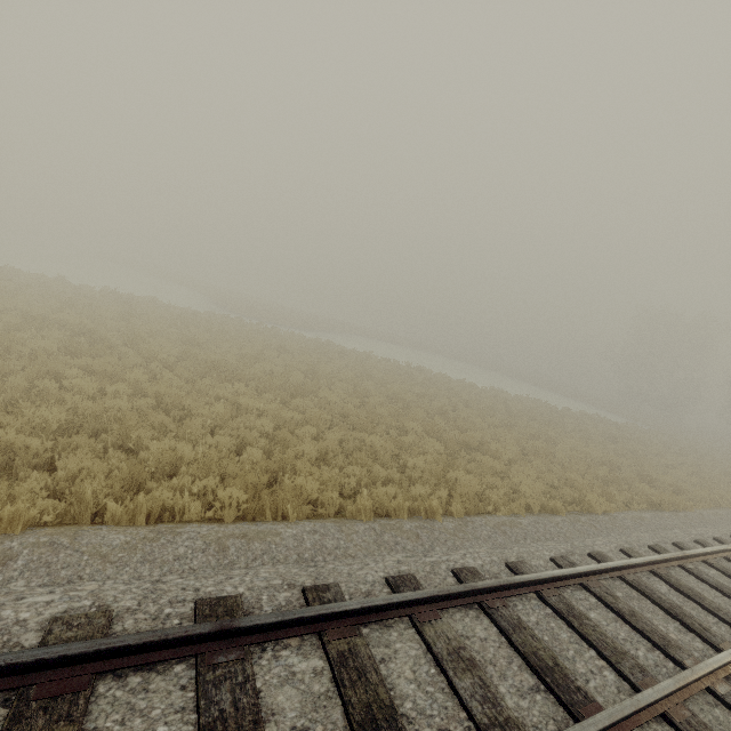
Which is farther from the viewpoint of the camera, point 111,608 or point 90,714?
point 111,608

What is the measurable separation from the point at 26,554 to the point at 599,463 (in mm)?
16791

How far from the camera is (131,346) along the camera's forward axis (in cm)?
1242

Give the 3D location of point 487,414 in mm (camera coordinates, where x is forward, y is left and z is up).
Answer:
(18656, -6209, -2478)

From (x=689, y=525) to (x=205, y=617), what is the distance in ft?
41.0

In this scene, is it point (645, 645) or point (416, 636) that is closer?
point (416, 636)

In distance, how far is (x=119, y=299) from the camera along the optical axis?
69.1 feet

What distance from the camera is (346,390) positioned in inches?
609

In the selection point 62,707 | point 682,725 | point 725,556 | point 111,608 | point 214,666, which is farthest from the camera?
point 725,556

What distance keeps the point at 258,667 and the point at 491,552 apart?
4.04 m

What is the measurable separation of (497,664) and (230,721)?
2666mm

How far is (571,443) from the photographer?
54.3 feet

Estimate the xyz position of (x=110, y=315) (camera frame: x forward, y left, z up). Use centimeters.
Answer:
(1578, 1102, 215)

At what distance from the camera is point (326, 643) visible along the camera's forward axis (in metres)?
3.41

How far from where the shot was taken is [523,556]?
5910 mm

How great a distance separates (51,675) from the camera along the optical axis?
2568 mm

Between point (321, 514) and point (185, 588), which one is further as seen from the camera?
point (321, 514)

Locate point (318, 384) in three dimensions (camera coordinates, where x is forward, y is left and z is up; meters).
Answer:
(14.74, 1.91, -0.76)

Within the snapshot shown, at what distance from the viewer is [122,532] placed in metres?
4.34

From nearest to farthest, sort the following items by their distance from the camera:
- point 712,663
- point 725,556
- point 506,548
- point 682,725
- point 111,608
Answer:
1. point 111,608
2. point 682,725
3. point 712,663
4. point 506,548
5. point 725,556

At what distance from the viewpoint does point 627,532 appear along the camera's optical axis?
8.41 metres

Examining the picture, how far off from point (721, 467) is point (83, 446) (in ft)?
106
